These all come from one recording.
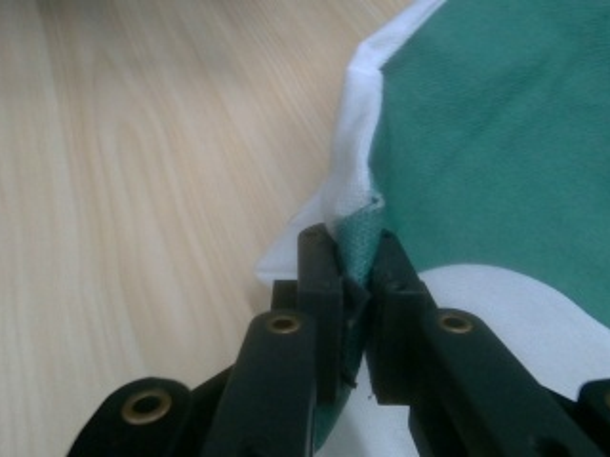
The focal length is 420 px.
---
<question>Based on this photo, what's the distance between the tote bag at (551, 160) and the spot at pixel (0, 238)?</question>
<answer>approximately 22.6 cm</answer>
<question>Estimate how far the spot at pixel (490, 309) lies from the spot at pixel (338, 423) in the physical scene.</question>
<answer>approximately 7.0 cm</answer>
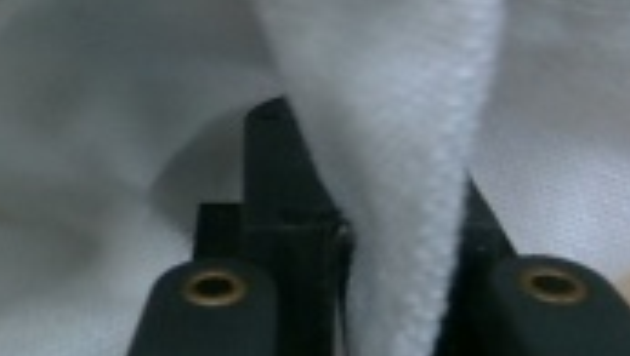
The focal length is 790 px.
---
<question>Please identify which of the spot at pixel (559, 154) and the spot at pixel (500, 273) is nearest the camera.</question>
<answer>the spot at pixel (500, 273)</answer>
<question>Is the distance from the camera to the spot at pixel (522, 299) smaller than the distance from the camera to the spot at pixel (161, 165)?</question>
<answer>yes</answer>
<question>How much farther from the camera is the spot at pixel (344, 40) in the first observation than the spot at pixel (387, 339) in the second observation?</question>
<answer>13.0 cm</answer>
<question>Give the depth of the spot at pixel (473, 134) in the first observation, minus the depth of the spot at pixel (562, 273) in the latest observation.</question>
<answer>11.2 cm</answer>
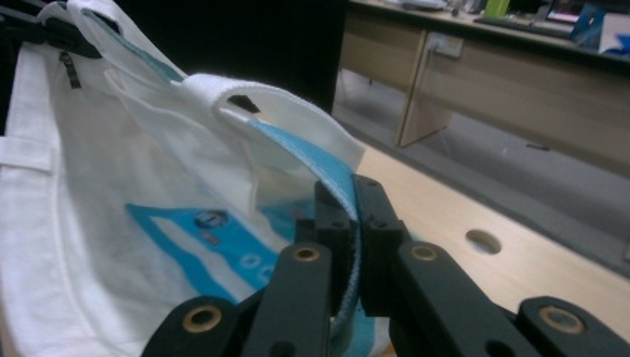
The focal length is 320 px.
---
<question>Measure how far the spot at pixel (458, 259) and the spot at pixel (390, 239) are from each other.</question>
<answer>approximately 41.0 cm</answer>
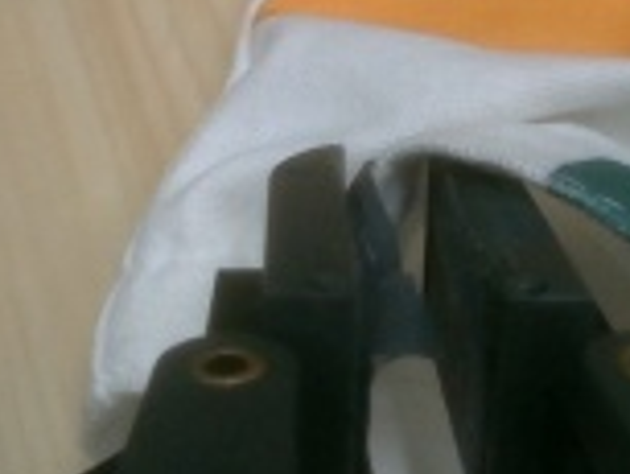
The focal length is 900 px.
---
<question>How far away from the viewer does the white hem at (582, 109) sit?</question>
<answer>approximately 14.1 cm</answer>
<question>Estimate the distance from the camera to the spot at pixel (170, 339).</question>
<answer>approximately 12.5 cm</answer>
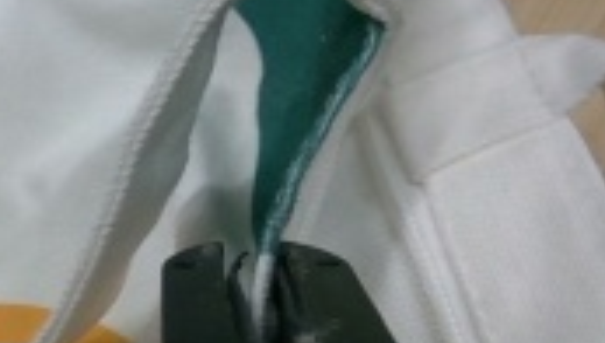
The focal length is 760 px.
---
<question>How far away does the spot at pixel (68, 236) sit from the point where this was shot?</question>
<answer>approximately 15.3 cm</answer>
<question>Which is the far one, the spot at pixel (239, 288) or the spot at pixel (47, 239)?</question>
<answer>the spot at pixel (47, 239)</answer>
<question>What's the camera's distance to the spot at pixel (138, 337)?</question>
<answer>approximately 13.6 cm</answer>
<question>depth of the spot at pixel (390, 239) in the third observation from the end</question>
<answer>approximately 7.8 cm</answer>
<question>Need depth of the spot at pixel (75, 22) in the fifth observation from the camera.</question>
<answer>approximately 17.3 cm</answer>
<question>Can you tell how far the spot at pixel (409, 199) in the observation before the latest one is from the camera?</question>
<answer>approximately 13.3 cm</answer>
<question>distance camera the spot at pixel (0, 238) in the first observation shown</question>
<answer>approximately 14.5 cm</answer>
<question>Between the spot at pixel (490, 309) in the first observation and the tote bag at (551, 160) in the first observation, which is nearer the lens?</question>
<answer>the spot at pixel (490, 309) in the first observation</answer>
